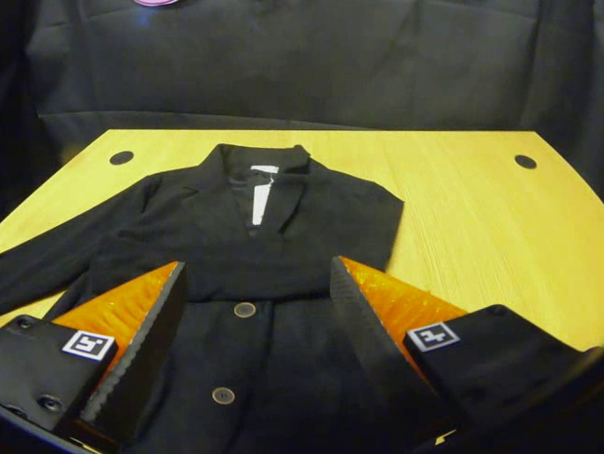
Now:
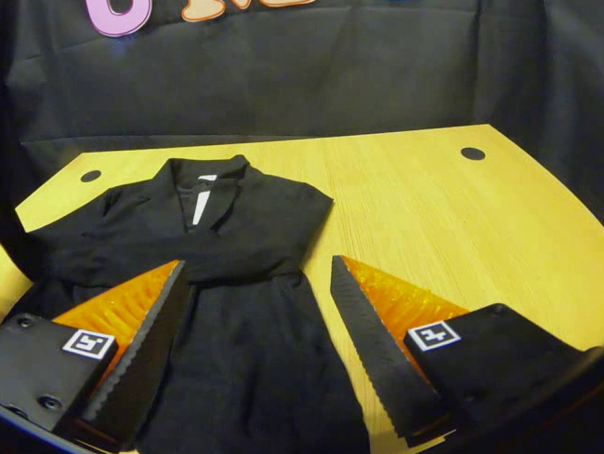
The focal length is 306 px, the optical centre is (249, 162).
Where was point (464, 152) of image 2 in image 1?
[517, 159]
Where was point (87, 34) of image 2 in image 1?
[120, 3]
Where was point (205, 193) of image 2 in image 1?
[263, 187]
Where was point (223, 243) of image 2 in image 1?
[295, 249]
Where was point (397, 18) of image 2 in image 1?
[460, 15]
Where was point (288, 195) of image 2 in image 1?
[358, 196]
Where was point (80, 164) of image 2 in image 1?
[107, 142]
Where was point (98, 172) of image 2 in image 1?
[129, 153]
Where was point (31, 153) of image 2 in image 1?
[49, 126]
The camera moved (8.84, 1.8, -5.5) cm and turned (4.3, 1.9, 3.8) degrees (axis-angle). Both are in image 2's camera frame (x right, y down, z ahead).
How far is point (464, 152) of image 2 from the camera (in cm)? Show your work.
In image 1: (517, 159)
Lens distortion: too large to triangulate
Depth by eye ≈ 54.0 cm
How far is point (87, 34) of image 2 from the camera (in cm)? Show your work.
In image 1: (120, 3)
Lens distortion: too large to triangulate
Depth by eye ≈ 82.0 cm
